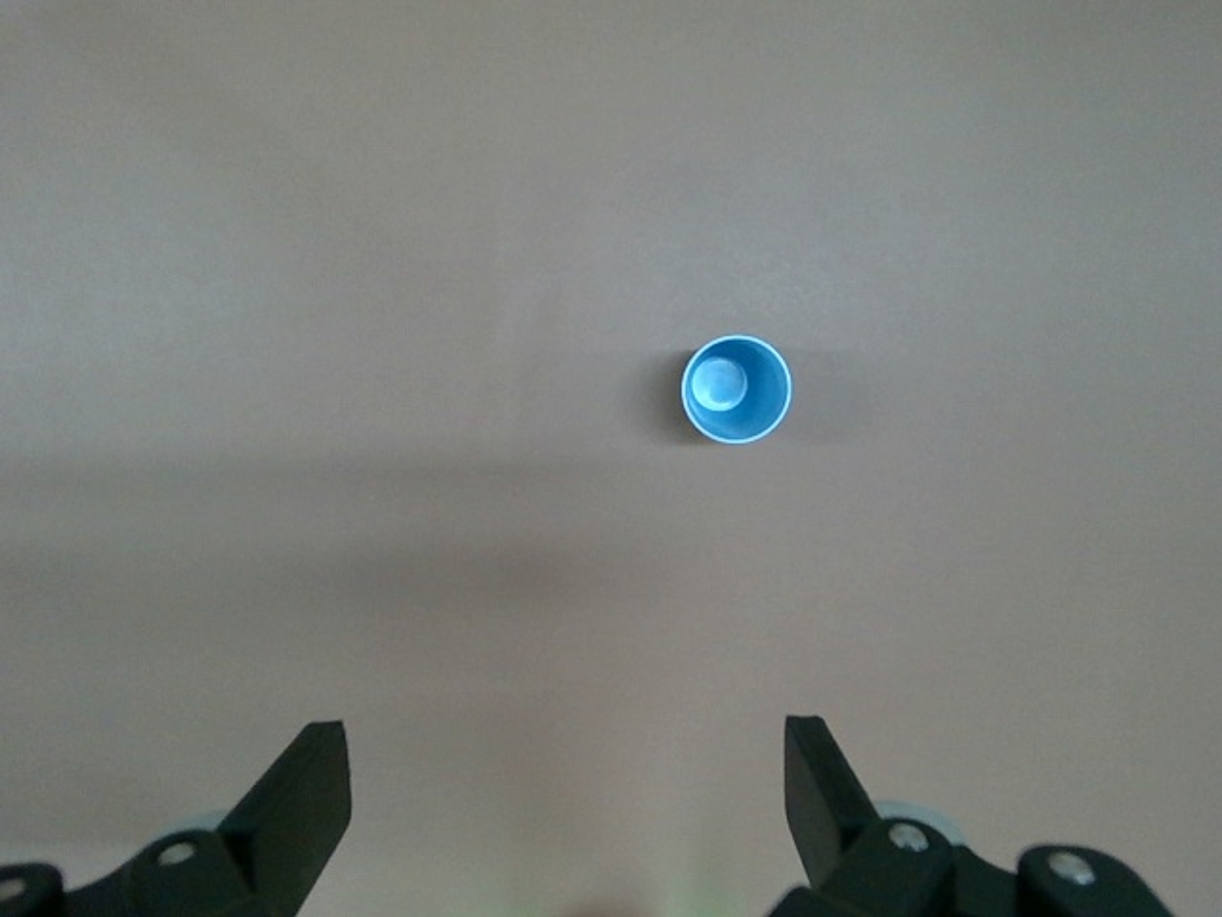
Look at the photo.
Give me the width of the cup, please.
90 millimeters
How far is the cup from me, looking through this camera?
625 millimeters
